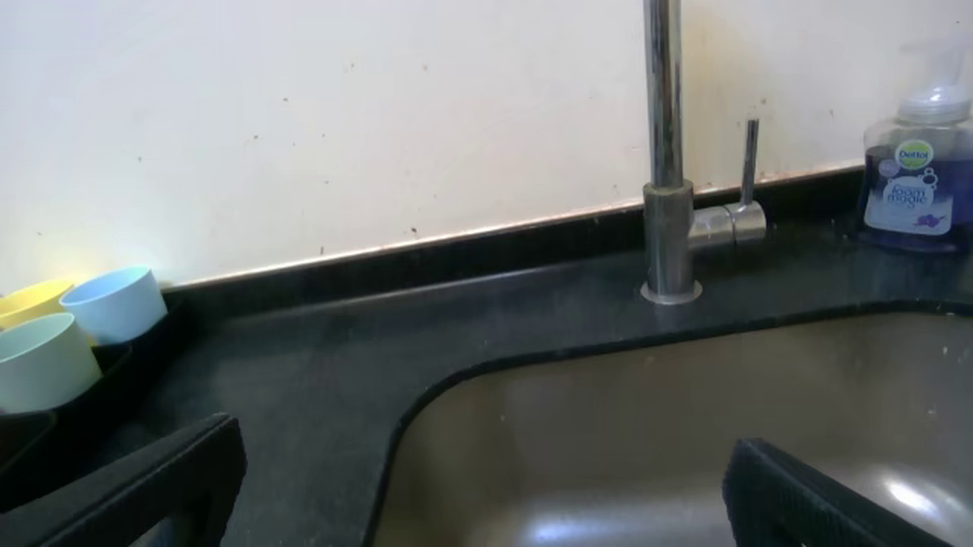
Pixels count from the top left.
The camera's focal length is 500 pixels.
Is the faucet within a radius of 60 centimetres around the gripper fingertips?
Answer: Yep.
